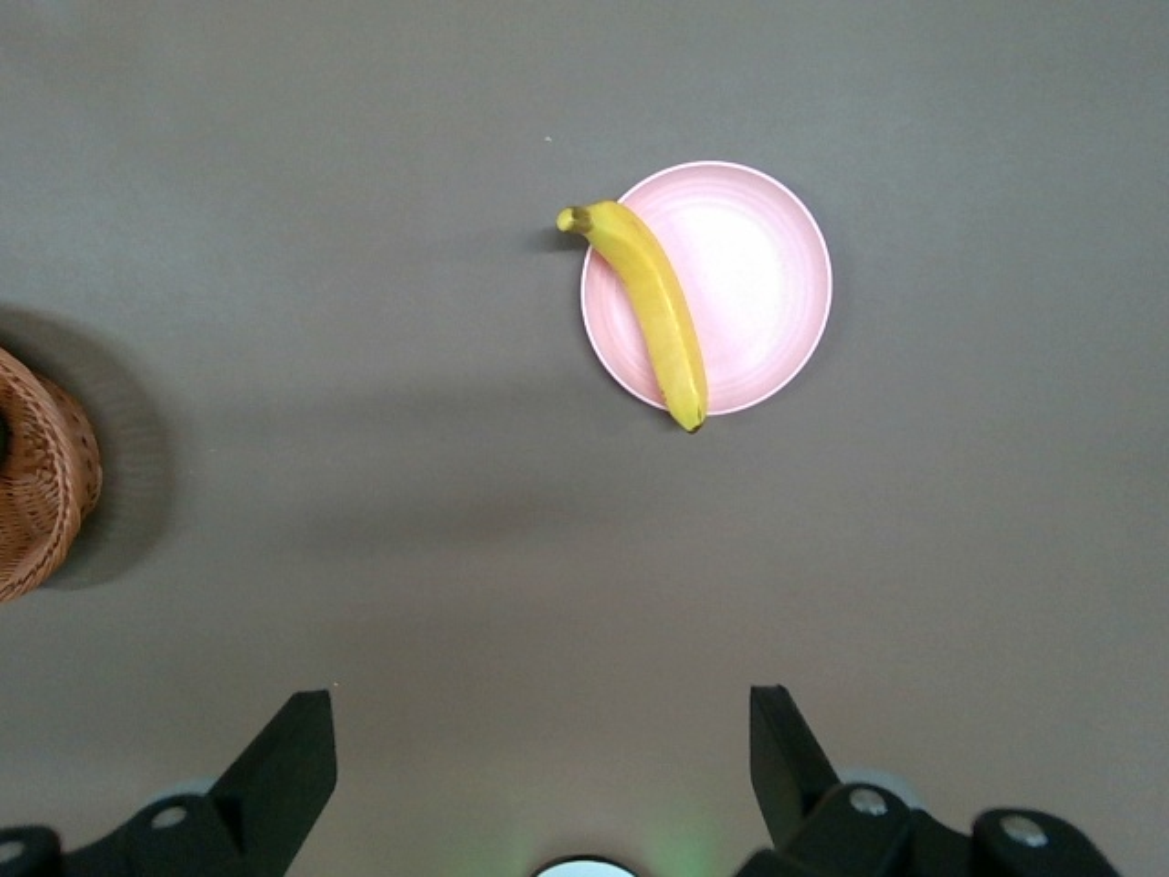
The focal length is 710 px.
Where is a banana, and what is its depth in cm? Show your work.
Location: (614, 229)
Edges: (590, 204), (708, 400)
Apparent size = √((708 - 590)² + (400 - 204)²) = 229 px
Real size ≈ 17.7 cm
Distance from the camera = focal length × real size / apparent size = 710 × 17.7 / 229 = 54.9 cm
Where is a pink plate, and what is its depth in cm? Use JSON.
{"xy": [740, 238], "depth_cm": 56.2}
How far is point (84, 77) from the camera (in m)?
0.561
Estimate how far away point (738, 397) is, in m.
0.582
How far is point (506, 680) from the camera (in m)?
0.661
